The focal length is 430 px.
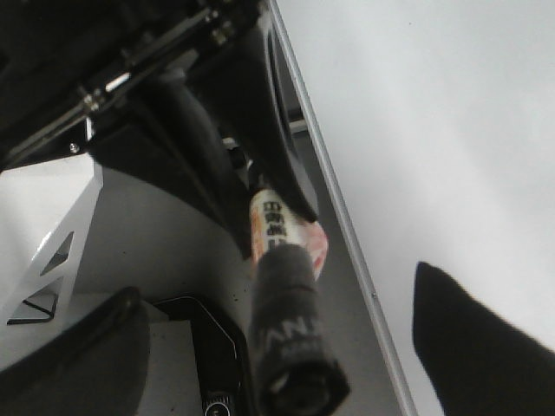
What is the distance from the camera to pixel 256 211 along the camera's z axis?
152mm

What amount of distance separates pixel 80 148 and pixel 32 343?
251 millimetres

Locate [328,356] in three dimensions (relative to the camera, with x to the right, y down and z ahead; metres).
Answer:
(0.011, 0.032, 0.087)

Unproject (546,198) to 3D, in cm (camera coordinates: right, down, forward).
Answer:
(18.4, 0.0, 29.1)

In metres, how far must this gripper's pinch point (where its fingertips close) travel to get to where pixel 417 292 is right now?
0.037

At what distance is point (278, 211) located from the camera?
15.0cm

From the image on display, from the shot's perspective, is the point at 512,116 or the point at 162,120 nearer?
the point at 162,120

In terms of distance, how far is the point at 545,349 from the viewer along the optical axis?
2.99 inches

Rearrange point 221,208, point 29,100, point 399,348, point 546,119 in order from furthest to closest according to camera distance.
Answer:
point 399,348 > point 546,119 > point 221,208 > point 29,100

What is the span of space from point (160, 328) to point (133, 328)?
29.00 inches

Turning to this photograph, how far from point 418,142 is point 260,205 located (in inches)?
10.30

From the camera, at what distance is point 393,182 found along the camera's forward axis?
0.398 m

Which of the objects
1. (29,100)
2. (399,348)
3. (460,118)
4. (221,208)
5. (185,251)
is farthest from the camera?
(185,251)

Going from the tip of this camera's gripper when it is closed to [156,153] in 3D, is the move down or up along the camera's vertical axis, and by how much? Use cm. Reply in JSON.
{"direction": "up", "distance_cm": 4.7}

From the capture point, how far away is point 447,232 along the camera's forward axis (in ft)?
1.153

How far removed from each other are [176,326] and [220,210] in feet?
2.502

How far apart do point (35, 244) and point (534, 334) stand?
424 mm

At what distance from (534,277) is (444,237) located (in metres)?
0.073

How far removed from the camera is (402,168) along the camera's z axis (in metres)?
0.389

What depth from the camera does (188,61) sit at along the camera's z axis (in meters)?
0.123

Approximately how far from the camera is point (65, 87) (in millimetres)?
116

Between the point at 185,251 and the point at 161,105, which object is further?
the point at 185,251

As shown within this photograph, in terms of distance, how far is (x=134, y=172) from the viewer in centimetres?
14.9

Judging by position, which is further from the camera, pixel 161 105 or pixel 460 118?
pixel 460 118

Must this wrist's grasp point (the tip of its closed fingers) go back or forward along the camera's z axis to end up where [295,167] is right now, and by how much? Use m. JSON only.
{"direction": "forward", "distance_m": 0.039}

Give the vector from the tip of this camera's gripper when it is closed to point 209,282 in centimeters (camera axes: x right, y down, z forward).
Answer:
(-16.9, 18.2, 97.2)

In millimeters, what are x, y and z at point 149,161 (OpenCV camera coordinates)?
(-42, -12, 145)
